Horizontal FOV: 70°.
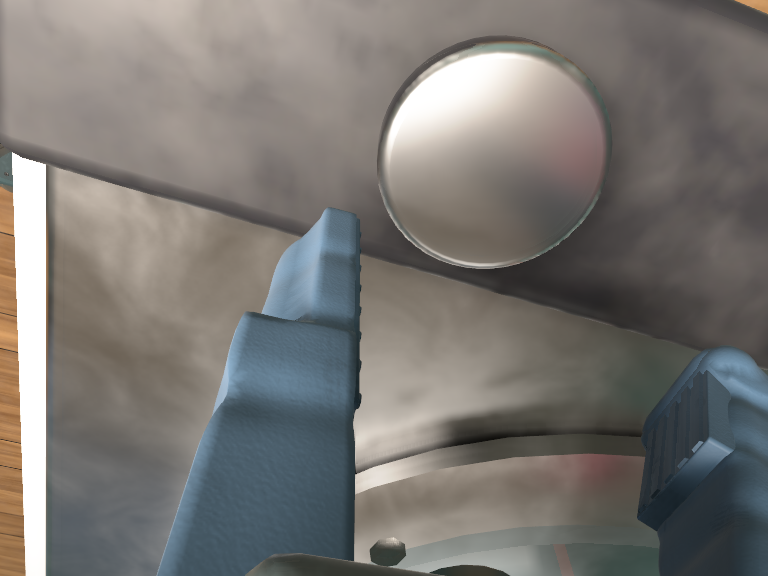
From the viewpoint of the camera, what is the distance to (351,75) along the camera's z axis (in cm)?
18.7

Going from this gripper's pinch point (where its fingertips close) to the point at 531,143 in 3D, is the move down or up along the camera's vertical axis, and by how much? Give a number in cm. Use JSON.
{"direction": "up", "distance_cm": 3.6}

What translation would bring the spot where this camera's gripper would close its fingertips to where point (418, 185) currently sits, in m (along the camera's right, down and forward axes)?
(0.020, -0.025, 0.016)

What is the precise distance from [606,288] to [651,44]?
0.310 ft

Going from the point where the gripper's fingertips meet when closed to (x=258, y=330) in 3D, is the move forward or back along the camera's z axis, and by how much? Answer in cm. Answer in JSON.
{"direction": "back", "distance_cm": 6.2}

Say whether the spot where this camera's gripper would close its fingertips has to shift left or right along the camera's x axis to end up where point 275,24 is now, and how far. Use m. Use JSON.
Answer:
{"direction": "left", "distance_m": 0.025}

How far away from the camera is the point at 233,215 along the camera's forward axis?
0.219m

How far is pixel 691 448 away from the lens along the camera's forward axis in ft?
0.384

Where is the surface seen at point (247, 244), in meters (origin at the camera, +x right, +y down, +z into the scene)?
(-0.065, -0.021, 0.265)

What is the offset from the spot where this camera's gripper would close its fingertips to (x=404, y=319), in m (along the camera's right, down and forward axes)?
(0.021, 0.022, 0.138)

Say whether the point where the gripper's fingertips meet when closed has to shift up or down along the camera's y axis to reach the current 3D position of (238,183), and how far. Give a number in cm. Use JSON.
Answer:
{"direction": "up", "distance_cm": 3.4}

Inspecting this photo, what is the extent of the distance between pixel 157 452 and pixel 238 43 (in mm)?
259

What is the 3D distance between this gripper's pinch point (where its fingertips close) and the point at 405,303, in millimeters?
135

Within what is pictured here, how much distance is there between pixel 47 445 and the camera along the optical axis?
1.124ft

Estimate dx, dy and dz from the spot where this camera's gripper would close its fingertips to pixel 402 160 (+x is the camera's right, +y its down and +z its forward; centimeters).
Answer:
(1.5, -3.2, 1.1)

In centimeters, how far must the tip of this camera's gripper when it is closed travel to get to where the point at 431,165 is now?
4.1

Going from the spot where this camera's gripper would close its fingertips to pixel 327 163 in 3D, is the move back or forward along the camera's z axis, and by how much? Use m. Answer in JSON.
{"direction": "forward", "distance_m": 0.053}

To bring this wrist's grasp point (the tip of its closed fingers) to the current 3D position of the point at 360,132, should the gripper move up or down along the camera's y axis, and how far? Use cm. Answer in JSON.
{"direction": "up", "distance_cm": 5.0}

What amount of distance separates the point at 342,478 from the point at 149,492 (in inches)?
13.60

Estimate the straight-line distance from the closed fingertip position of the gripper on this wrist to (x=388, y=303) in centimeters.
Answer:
13.4
